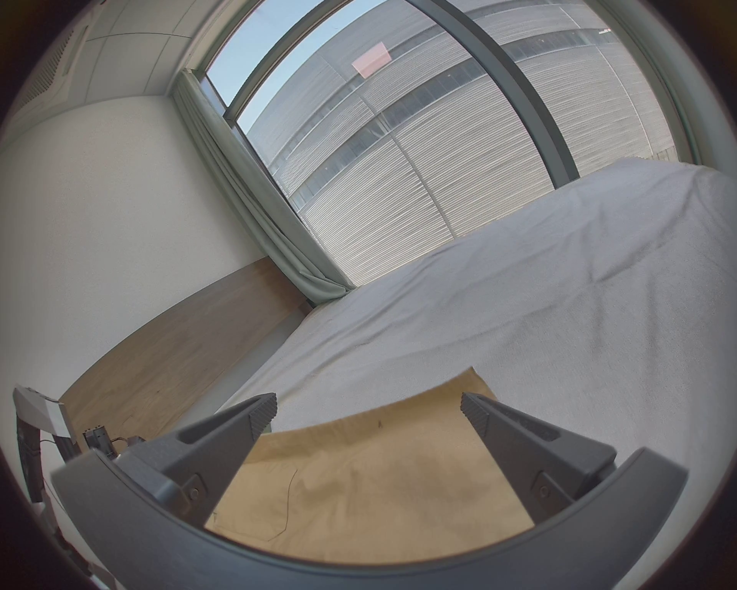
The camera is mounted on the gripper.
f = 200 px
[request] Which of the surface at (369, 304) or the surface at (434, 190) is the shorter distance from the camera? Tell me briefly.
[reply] The surface at (369, 304), it seems.
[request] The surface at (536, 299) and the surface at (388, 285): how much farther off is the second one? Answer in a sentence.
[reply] The surface at (388, 285) sits 56.5 centimetres further back.
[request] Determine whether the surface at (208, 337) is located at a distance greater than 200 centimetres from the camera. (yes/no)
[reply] No.
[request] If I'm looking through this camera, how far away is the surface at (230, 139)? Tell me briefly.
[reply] Depth: 88.1 centimetres.
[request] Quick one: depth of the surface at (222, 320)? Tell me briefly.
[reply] Depth: 84.4 centimetres.
